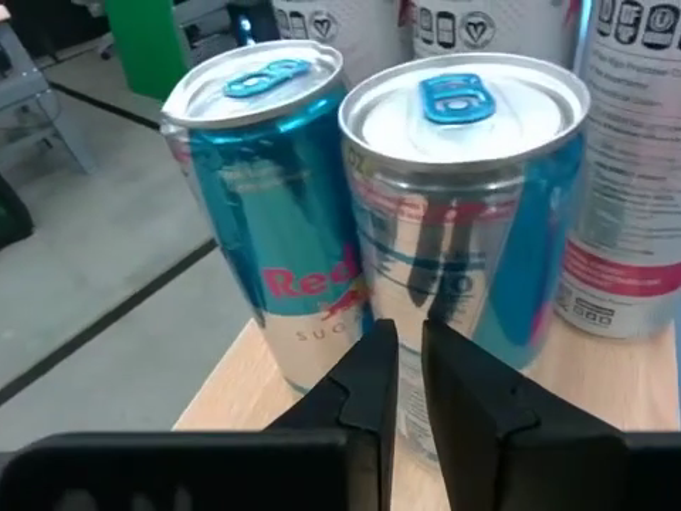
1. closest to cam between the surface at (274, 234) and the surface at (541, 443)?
surface at (541, 443)
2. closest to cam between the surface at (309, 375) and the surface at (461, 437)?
surface at (461, 437)
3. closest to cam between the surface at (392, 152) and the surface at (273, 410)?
surface at (392, 152)
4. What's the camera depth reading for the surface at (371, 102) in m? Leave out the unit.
0.107
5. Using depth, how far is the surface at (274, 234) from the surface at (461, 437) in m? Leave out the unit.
0.072
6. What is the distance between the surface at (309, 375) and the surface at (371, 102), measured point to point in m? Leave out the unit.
0.099
